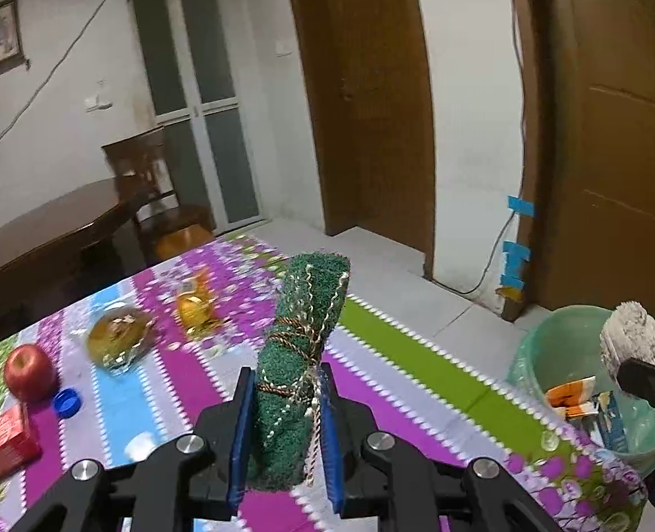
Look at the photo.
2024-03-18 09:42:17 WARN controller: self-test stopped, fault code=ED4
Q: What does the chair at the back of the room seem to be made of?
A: Dark wood
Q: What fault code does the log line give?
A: ED4
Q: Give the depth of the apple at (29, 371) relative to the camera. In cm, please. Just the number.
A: 28.7
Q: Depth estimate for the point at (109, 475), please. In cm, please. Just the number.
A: 5.9
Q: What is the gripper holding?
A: It is holding a rough, dark green pad or roll with gold and pale cords around it.
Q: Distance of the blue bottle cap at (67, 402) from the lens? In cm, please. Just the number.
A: 30.4
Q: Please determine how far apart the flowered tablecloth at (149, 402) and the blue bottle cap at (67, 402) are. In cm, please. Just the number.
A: 12.3
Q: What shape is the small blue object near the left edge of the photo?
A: It is round, like a bottle cap.
